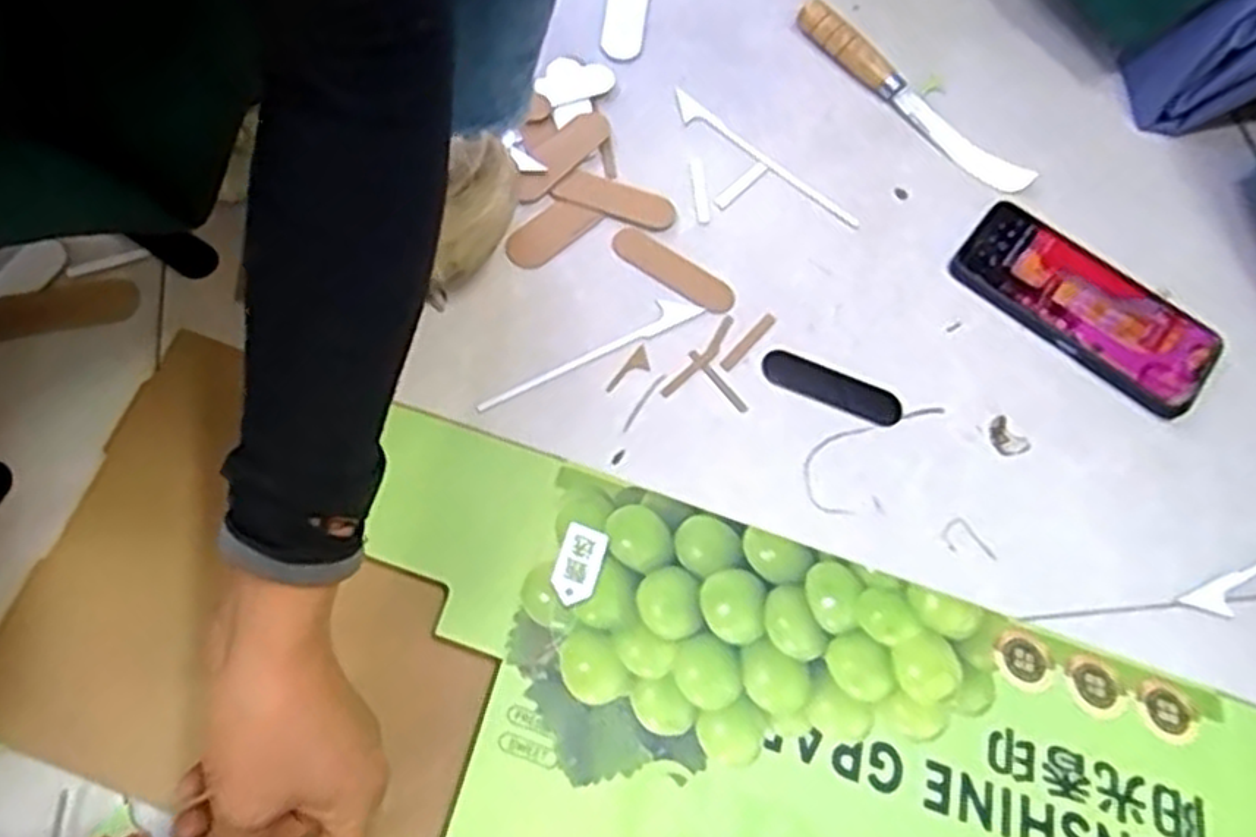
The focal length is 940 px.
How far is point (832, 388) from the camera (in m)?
0.592
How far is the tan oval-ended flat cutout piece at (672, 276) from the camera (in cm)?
62.9
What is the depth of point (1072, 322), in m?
0.622
